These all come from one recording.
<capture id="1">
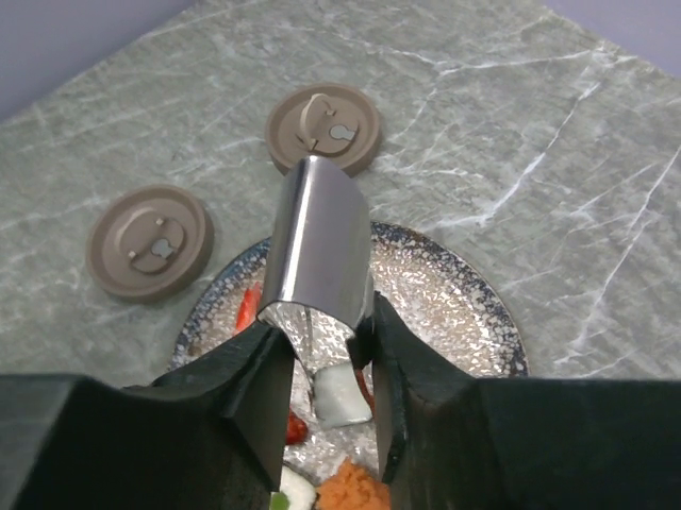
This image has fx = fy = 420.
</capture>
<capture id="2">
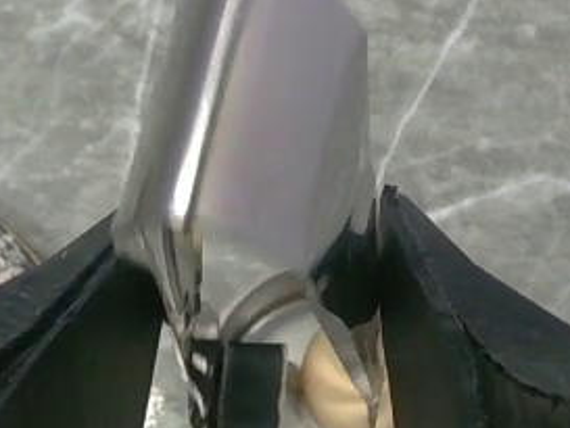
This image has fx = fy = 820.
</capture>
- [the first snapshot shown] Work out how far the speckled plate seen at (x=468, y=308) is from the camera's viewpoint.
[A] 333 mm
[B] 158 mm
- A
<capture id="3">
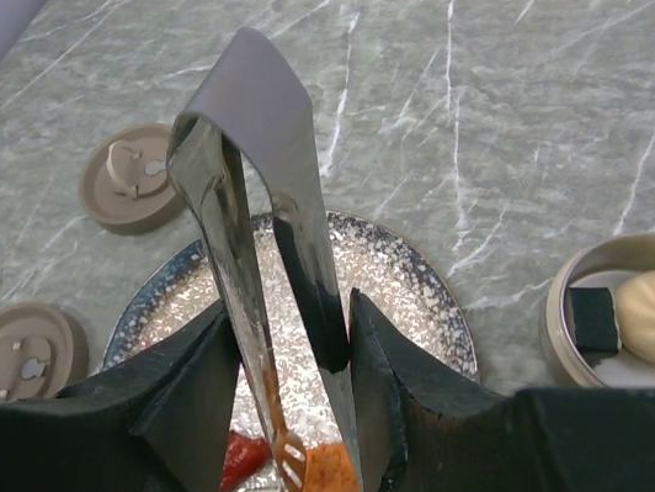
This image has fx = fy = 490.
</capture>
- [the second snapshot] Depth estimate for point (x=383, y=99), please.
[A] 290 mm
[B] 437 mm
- B
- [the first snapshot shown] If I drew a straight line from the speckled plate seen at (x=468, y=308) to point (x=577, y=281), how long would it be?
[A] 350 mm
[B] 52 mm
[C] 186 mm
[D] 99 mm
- D
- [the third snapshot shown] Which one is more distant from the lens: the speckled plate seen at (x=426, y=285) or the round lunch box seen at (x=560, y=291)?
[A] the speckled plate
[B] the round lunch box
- A
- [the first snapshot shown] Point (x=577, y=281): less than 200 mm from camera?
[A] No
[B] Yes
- A
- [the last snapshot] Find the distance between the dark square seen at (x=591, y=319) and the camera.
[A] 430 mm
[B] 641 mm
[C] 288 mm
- C
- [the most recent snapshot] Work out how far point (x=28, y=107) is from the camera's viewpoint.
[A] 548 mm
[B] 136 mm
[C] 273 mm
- A
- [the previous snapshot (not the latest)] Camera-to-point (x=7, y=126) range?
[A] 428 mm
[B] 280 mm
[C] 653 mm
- A
